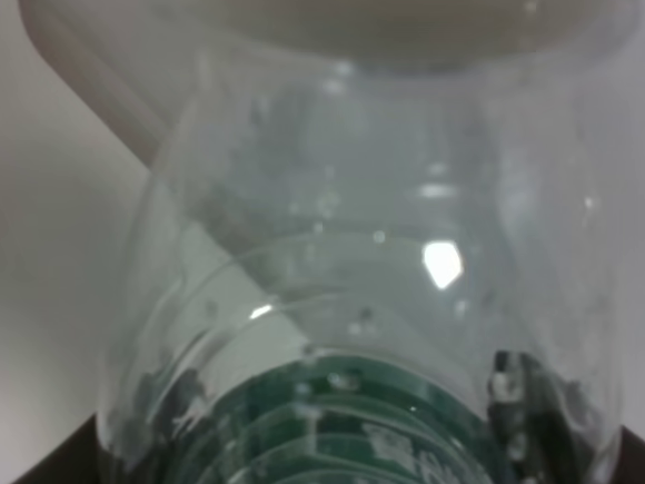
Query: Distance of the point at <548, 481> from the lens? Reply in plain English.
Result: The depth is 10.1 cm.
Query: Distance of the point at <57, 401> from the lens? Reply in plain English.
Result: The depth is 24.2 cm.
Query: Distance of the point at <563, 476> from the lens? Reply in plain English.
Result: The depth is 9.7 cm.
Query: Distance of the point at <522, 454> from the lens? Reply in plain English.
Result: The depth is 11.1 cm.
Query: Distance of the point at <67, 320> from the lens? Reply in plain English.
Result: The depth is 25.7 cm.
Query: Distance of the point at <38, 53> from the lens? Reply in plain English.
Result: The depth is 30.1 cm.
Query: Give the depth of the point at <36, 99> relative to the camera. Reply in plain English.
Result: It's about 29.0 cm away.
